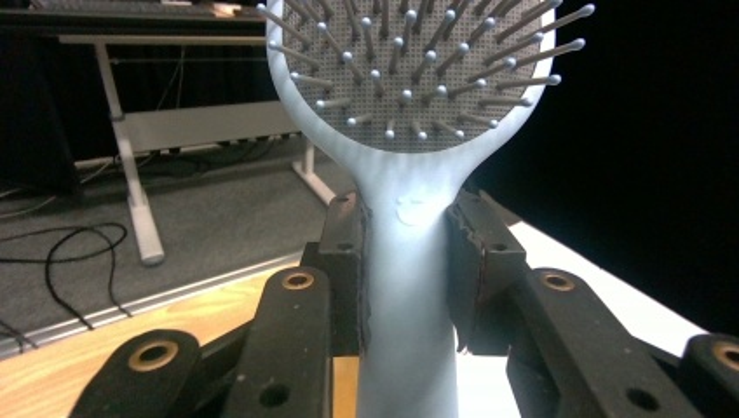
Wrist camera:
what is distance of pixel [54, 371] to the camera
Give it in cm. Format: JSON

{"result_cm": 32.4}

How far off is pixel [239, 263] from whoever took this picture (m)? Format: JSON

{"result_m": 1.348}

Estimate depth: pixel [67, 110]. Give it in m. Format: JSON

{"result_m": 1.282}

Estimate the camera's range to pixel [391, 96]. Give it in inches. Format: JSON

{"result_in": 3.3}

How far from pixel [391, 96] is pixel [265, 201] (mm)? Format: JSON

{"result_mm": 1683}

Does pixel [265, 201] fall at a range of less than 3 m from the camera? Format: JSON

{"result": true}

